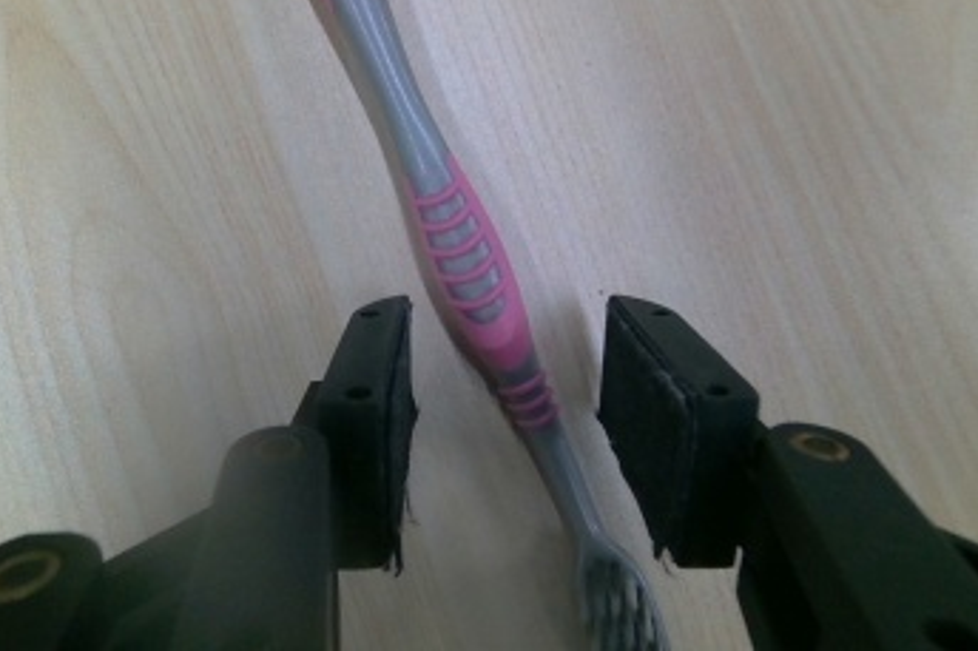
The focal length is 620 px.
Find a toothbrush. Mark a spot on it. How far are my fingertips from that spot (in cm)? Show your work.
Where the fingertips would meet: at (502, 345), depth ≈ 11.2 cm
Toothbrush: at (470, 271), depth ≈ 11.6 cm
Ahead = object depth - fingertip depth = 11.6 - 11.2 = 0.4 cm
Right of the fingertips ≈ -0.6 cm
Down from the fingertips ≈ -1.4 cm
Distance = √(ahead² + right² + down²) = √(0.4² + (-0.6)² + (-1.4)²) = 1.6 cm
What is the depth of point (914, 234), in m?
0.13
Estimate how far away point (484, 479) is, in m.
0.12
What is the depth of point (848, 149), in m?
0.12
